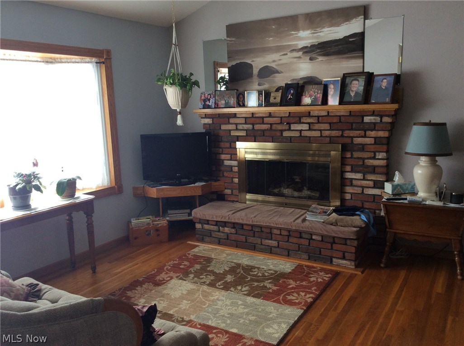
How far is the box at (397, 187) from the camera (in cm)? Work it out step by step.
Edges: (384, 188), (415, 188)
Actual span ≈ 29.0 cm
Span in the image = 415 - 384 = 31 px
Focal length ≈ 430 px
Distance from the camera = focal length * actual span / span in the image = 430 * 29.0 / 31 = 402.3 cm
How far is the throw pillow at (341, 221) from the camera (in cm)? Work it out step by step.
Edges: (323, 220), (366, 224)
Actual span ≈ 40.6 cm
Span in the image = sqrt((366 - 323)^2 + (224 - 220)^2) = 43 px
Distance from the camera = focal length * actual span / span in the image = 430 * 40.6 / 43 = 406.0 cm
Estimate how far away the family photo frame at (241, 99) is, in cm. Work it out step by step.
Edges: (240, 91), (240, 107)
Actual span ≈ 17.1 cm
Span in the image = 107 - 91 = 16 px
Distance from the camera = focal length * actual span / span in the image = 430 * 17.1 / 16 = 459.6 cm
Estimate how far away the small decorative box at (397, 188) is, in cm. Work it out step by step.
Edges: (384, 187), (415, 187)
Actual span ≈ 28.9 cm
Span in the image = 415 - 384 = 31 px
Distance from the camera = focal length * actual span / span in the image = 430 * 28.9 / 31 = 400.9 cm
